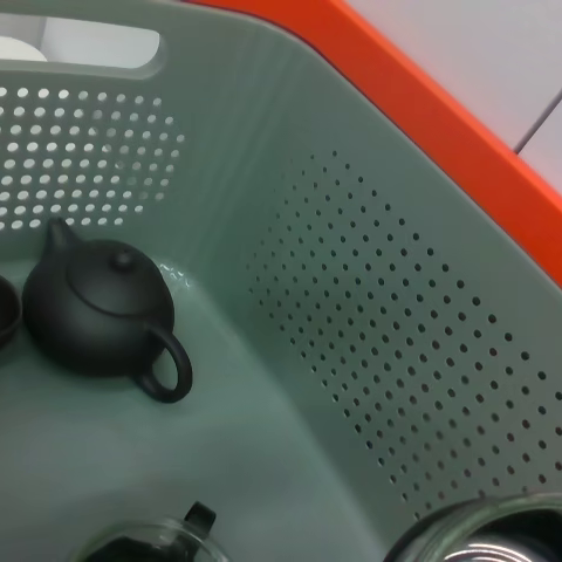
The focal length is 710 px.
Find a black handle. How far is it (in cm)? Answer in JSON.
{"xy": [148, 381], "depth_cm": 37.5}
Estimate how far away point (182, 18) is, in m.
0.335
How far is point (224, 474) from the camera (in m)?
0.361
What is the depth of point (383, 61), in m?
0.327
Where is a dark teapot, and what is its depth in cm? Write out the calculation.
Location: (96, 297)
Opposite edges: (28, 279), (174, 336)
Size in the image = √((174 − 28)² + (336 − 279)²) = 157 px
Real size ≈ 8.2 cm
Depth = focal length × real size / size in the image = 710 × 8.2 / 157 = 37.1 cm
